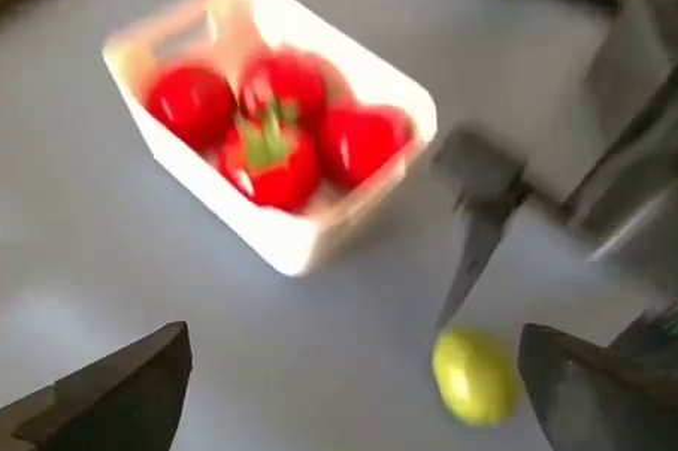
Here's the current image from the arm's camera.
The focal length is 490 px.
> Working leftmost-first in the camera view, which should be grasped before the other, the tomato at (363, 133) or the lime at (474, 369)?
The tomato
> Which direction word would mislead someone about where the tomato at (363, 133) is relative to the lime, right or left?
Right
> If you cropped rows off the bottom of the photo one at a time, which of the tomato at (363, 133) or the lime would disappear first?
The lime
> If someone viewed this photo upside down, would the lime look higher than the tomato at (363, 133) to them?
Yes
